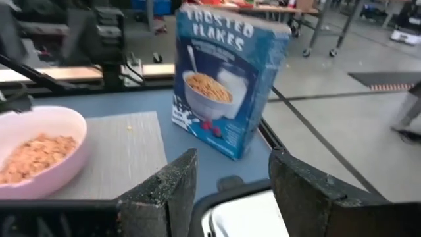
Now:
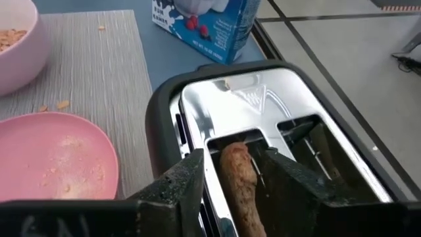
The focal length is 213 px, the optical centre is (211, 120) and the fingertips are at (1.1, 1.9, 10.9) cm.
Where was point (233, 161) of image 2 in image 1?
out of view
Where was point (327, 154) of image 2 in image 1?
out of view
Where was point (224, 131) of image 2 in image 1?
out of view
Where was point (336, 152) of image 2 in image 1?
out of view
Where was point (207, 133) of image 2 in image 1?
out of view
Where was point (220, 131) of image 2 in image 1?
out of view
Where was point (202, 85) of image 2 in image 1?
[224, 207]
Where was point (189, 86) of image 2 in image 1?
[215, 209]
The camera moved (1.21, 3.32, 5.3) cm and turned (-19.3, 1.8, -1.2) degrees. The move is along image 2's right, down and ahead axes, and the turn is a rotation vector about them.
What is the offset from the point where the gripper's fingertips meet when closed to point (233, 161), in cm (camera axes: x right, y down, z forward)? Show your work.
Match in image 1: out of view, so can't triangulate
Estimated depth ≈ 11.7 cm
Right of the camera = (x - centre x) * depth / focal length = (233 - 211) * 11.7 / 213 = 1.2 cm
Down from the camera = (y - centre y) * depth / focal length = (161 - 120) * 11.7 / 213 = 2.3 cm
Offset = (right, down, depth) - fingertips = (1.2, 2.3, 11.7) - (1.1, 1.9, 10.9) = (0.1, 0.4, 0.8) cm
Between the fingers? maybe
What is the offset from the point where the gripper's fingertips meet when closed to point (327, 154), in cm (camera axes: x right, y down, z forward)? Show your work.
Match in image 1: out of view, so can't triangulate
Estimated depth ≈ 13.0 cm
Right of the camera = (x - centre x) * depth / focal length = (327 - 211) * 13.0 / 213 = 7.1 cm
Down from the camera = (y - centre y) * depth / focal length = (154 - 120) * 13.0 / 213 = 2.1 cm
Offset = (right, down, depth) - fingertips = (7.1, 2.1, 13.0) - (1.1, 1.9, 10.9) = (6.0, 0.2, 2.1) cm
Between the fingers? no
